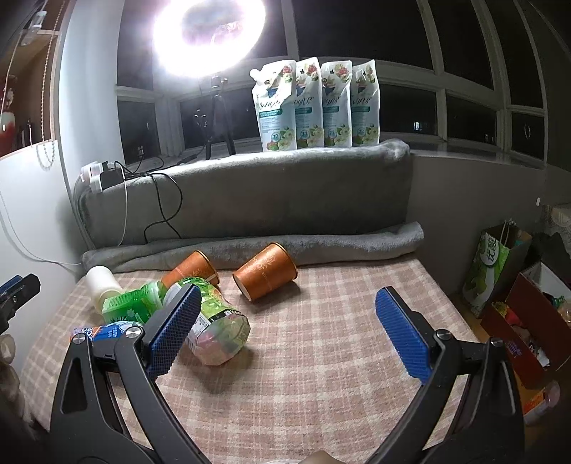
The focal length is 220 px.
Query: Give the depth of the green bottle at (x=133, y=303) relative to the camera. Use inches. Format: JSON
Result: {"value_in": 9.9}
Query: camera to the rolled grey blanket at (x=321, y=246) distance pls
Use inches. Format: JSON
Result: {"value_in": 15.1}
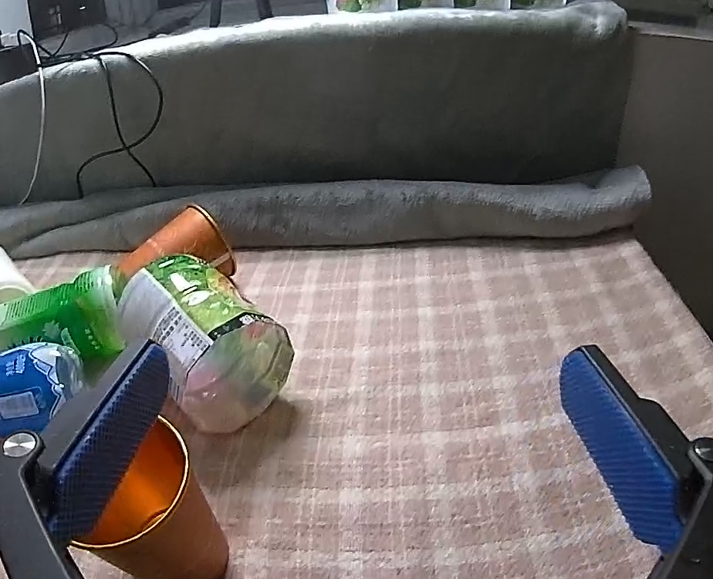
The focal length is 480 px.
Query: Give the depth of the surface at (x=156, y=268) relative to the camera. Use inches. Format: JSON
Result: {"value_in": 11.1}
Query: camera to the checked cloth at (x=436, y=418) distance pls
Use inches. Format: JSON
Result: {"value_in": 11.1}
